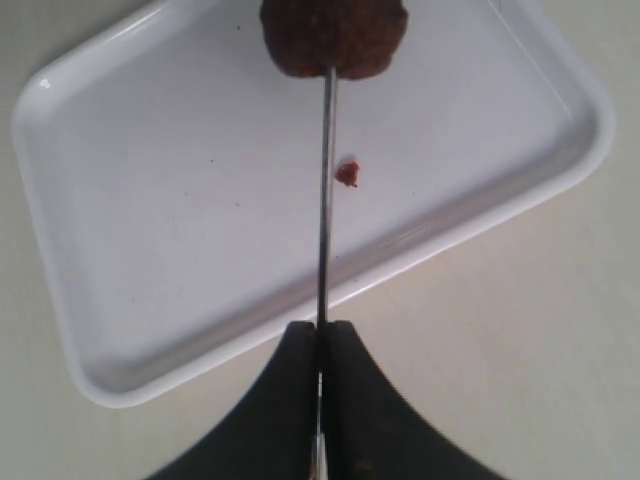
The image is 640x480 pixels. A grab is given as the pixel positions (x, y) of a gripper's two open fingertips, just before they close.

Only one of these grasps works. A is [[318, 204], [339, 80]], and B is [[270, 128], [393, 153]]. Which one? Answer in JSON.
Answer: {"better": "A", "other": "slips"}

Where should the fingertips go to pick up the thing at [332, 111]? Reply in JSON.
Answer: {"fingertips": [[317, 205], [343, 79]]}

